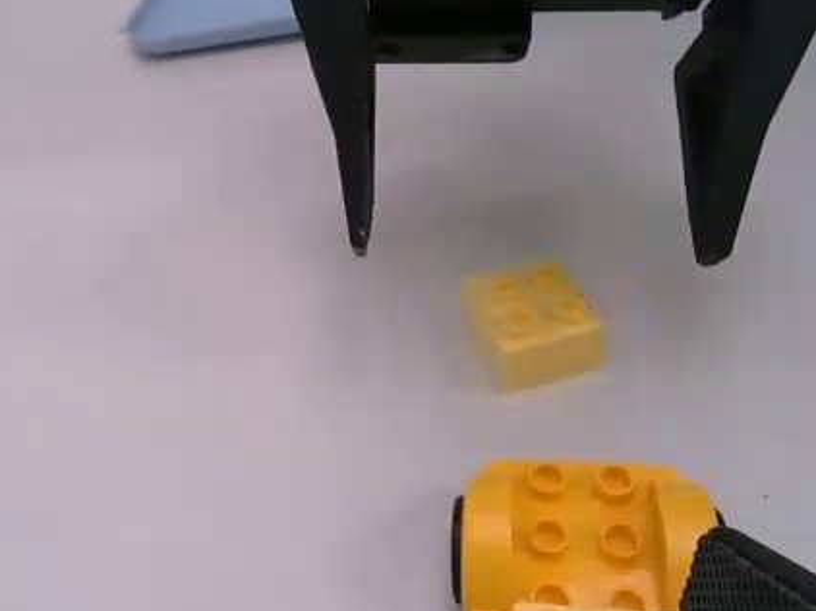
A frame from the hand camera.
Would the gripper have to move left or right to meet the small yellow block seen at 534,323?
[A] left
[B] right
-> B
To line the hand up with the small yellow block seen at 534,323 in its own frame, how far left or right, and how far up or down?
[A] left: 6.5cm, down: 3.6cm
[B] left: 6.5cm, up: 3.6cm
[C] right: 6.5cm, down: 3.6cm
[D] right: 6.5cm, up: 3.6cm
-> C
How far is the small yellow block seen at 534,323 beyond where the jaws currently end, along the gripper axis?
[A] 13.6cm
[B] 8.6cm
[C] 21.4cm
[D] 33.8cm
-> A
